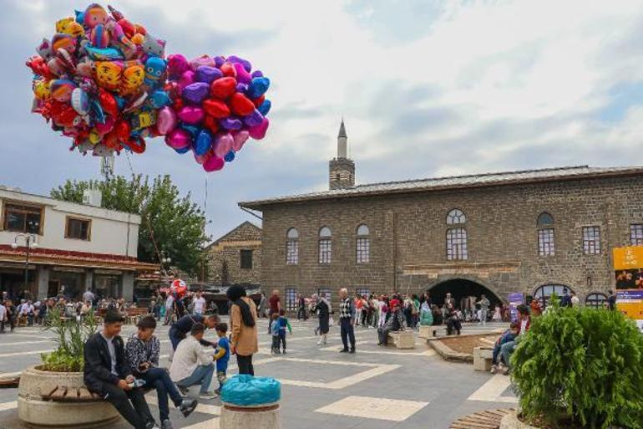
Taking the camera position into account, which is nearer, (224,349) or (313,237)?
(224,349)

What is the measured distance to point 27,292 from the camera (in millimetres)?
24625

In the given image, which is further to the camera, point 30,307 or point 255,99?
point 30,307

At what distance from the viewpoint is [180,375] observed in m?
7.11

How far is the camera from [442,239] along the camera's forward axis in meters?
30.6

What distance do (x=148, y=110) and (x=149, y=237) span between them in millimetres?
33131

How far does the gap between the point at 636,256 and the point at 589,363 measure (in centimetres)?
1259

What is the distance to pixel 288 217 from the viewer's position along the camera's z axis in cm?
3541

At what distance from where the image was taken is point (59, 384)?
5312 mm

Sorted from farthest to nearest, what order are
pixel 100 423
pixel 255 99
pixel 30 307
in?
pixel 30 307 > pixel 255 99 > pixel 100 423

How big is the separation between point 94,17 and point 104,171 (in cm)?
3668

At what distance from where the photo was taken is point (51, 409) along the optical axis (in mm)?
5168

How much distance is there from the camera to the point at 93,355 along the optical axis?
5129 millimetres

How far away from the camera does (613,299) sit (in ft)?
64.2

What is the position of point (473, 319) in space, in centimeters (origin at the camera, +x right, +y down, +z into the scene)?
(795, 552, 2894)

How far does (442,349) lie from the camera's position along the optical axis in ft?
39.6

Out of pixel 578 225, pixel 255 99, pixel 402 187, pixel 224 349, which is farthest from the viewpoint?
pixel 402 187

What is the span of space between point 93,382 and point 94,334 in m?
0.44

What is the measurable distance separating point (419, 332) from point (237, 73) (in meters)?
12.6

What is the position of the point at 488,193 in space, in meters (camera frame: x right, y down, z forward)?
(9.01, -1.12, 29.67)

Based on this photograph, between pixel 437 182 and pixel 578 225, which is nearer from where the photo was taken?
pixel 578 225

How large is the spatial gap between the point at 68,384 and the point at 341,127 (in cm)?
4024

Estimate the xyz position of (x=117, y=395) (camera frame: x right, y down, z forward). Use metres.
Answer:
(-1.87, 1.66, 5.04)
